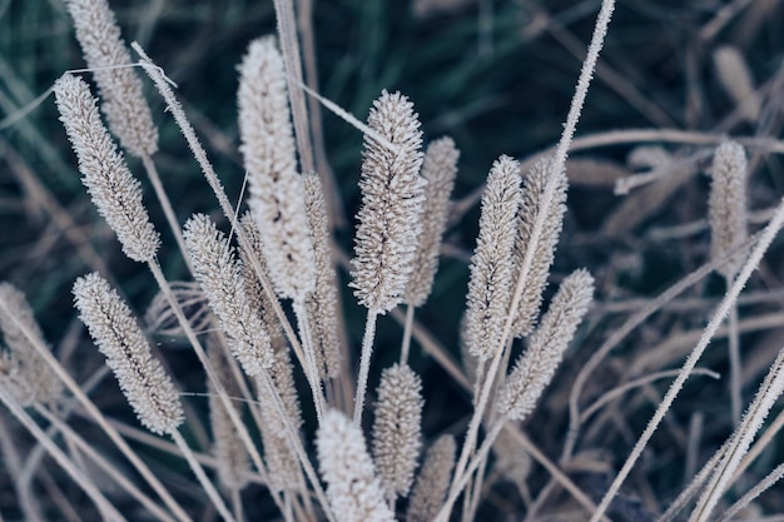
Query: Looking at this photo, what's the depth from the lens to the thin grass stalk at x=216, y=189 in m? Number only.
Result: 0.296
